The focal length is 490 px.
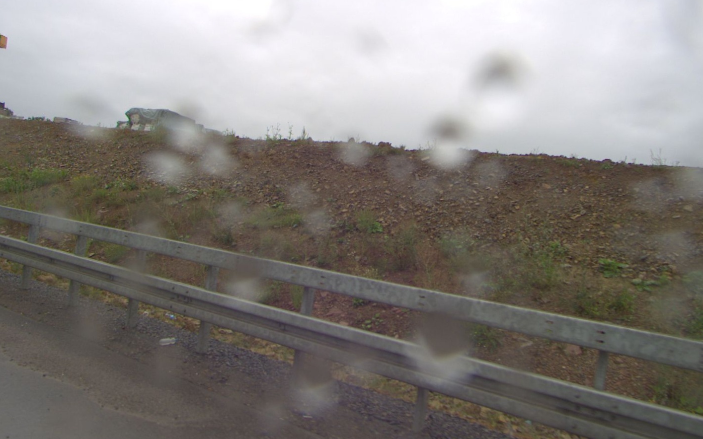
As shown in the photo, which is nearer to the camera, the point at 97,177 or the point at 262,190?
the point at 262,190

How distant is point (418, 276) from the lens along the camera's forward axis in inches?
385

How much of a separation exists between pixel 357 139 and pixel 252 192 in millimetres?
3886

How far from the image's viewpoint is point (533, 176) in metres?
12.9

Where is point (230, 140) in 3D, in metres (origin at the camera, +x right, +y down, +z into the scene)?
(-4.66, -2.91, 18.90)

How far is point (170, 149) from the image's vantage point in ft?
64.1

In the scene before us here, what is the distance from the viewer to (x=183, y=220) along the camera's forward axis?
13528 mm

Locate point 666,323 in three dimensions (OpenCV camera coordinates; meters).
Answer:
(4.11, 1.30, 6.43)

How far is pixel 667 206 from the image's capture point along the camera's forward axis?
10.6m

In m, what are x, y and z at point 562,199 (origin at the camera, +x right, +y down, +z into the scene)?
(4.92, -0.44, 11.57)

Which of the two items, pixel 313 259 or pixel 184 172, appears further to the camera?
pixel 184 172

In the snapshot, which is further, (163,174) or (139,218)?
(163,174)

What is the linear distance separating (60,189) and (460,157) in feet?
44.7

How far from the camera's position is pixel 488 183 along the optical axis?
1290 centimetres

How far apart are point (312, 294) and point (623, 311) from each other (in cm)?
594

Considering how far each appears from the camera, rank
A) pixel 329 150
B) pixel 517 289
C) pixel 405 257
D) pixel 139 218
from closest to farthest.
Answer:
pixel 517 289 < pixel 405 257 < pixel 139 218 < pixel 329 150

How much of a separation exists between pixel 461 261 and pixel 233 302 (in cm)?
467

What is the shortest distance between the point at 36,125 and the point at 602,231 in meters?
29.2

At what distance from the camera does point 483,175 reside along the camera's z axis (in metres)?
13.5

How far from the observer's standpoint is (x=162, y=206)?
14.9 meters

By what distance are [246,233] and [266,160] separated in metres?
4.98

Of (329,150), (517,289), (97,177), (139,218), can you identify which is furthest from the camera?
(97,177)

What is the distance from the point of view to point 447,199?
12.6 metres
